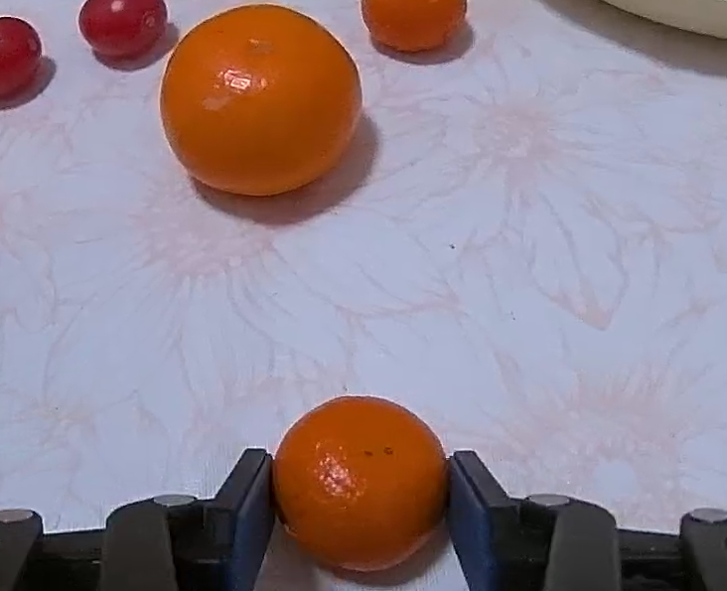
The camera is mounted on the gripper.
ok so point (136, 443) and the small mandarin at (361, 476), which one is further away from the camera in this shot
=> It would be point (136, 443).
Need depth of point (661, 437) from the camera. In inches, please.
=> Somewhere near 6.8 in.
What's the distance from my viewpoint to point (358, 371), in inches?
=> 7.4 in.
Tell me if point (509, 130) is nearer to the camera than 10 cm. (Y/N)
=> N
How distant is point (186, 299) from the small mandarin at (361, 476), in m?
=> Just about 0.092 m.
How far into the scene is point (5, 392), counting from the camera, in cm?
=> Approximately 18.8 cm.
